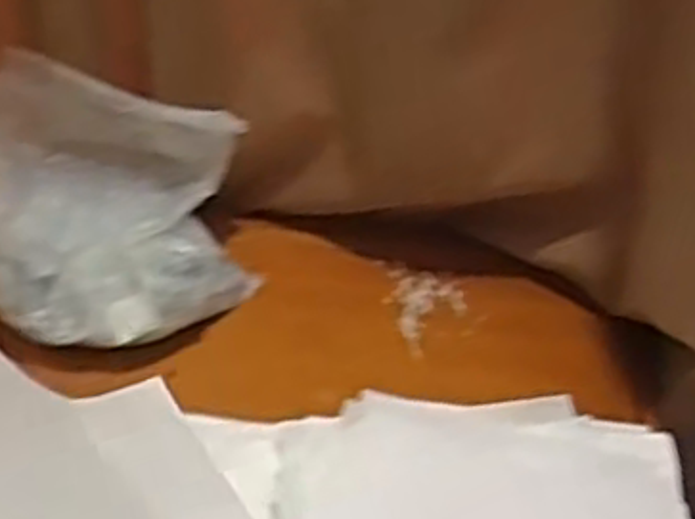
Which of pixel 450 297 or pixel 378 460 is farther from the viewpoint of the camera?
pixel 450 297

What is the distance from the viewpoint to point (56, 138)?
2.923 ft

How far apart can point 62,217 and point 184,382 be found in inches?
6.19

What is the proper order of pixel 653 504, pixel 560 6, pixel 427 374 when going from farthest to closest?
pixel 427 374 → pixel 653 504 → pixel 560 6

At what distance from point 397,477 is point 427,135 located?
0.801 ft

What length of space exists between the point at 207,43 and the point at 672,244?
35.0 centimetres

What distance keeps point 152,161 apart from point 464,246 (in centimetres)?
27.7

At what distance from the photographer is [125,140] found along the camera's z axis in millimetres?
886

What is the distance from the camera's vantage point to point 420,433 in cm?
81.1

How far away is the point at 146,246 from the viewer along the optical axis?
2.858ft

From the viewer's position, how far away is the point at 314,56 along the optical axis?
2.719 feet

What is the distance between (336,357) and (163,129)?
0.221 m

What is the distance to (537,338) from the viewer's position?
94.5 centimetres

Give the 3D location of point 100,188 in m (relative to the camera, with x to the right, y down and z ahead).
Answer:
(-0.183, -0.053, 0.874)

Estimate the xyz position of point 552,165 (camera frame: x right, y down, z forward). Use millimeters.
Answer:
(146, -67, 843)

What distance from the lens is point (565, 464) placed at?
0.812 meters

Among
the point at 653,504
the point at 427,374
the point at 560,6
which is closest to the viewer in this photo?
the point at 560,6

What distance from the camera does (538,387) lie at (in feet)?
3.057

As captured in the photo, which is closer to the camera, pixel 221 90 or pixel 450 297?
pixel 221 90

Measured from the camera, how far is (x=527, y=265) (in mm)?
970

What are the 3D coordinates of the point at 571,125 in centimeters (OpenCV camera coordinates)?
(15.4, -9.2, 81.5)

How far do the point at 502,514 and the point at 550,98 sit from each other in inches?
10.88
